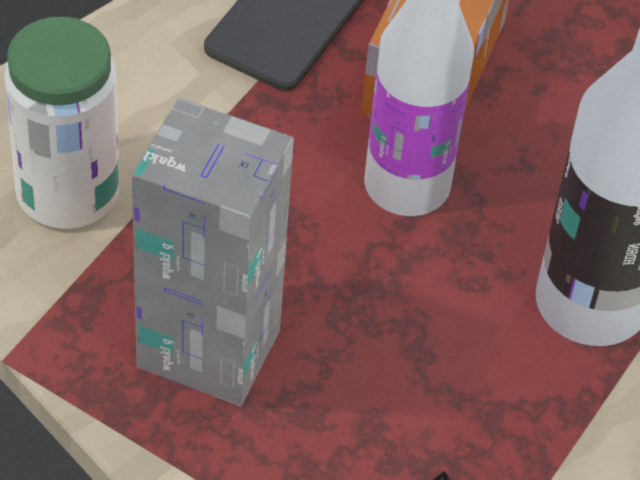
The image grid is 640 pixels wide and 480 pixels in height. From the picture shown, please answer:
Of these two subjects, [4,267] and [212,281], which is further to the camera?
[4,267]

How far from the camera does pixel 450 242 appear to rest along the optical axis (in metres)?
1.425

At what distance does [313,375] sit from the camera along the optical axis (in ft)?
4.445

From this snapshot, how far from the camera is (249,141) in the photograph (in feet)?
3.971

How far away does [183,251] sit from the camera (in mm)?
1230

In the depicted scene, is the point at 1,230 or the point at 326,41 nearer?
the point at 1,230

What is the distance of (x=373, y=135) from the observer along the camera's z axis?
4.591ft

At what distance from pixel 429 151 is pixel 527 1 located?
23.1 cm

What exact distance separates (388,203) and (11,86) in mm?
273

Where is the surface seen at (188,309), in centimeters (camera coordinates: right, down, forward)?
(-7.9, 4.2, 127.5)

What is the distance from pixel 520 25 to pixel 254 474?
429 millimetres

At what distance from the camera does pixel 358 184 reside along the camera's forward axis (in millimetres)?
1450

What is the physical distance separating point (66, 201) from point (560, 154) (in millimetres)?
349

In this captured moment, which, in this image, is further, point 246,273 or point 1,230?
point 1,230

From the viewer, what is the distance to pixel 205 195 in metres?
1.185

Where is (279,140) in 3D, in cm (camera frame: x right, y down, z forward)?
(-2.3, -5.7, 121.2)

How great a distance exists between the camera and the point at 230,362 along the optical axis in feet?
4.272
